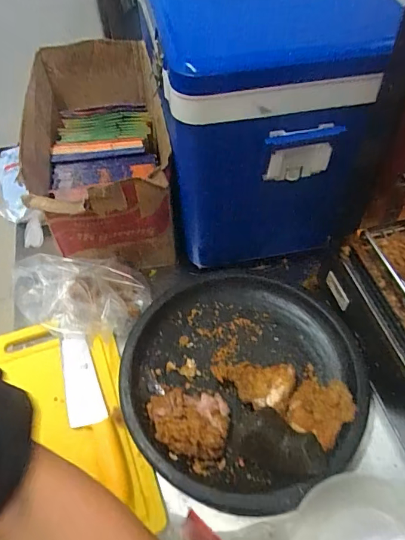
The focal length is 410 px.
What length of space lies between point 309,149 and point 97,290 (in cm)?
37.0

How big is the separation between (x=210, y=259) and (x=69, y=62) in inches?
17.98

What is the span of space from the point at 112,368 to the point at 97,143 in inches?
15.24

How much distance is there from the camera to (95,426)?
57.6cm

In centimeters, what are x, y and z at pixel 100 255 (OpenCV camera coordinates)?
(-17.1, -2.3, 69.0)

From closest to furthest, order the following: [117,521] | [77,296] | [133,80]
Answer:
[117,521] → [77,296] → [133,80]

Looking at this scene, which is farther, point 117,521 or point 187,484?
point 187,484

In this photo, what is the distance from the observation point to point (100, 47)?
72.2cm

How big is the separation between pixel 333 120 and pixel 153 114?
13.29 inches

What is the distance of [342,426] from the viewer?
0.551 metres

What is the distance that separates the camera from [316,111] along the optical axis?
511 mm

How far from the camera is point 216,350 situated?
0.648 meters

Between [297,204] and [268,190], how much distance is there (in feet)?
0.184

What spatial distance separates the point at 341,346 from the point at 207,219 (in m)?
0.291

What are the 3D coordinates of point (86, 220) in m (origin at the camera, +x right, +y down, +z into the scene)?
(-0.168, -0.073, 0.601)

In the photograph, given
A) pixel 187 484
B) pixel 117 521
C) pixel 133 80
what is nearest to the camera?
pixel 117 521

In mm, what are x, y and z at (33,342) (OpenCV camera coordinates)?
(-266, 114, 651)

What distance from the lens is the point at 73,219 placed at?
1.960ft

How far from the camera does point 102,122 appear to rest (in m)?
0.729

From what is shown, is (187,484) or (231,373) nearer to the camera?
(187,484)

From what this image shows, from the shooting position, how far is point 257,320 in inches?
26.67

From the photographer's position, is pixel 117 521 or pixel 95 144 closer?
pixel 117 521

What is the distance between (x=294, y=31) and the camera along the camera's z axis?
418 mm
